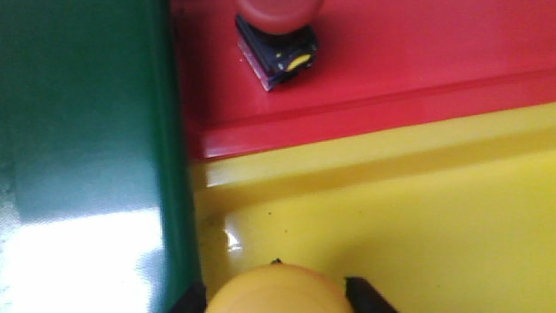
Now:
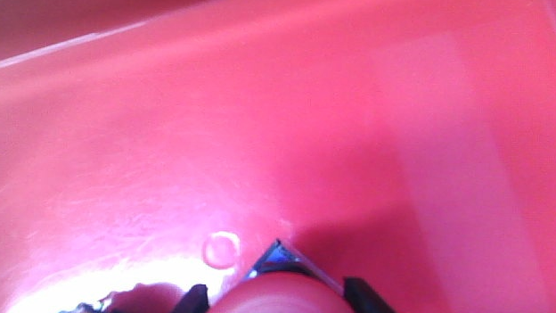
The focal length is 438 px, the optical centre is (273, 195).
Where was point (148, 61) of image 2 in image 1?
out of view
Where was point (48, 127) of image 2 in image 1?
out of view
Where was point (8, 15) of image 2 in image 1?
out of view
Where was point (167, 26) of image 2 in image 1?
out of view
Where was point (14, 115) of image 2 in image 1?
out of view
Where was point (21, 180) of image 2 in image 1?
out of view
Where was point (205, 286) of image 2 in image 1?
on the gripper
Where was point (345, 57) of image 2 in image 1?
out of view
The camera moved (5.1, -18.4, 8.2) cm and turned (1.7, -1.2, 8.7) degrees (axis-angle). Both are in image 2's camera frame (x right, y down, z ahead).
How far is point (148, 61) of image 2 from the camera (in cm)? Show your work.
Same point in image 1: out of view, so can't triangulate
Depth by eye ≈ 19.0 cm
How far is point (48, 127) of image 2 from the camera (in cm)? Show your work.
Same point in image 1: out of view, so can't triangulate
Depth by eye ≈ 18.7 cm
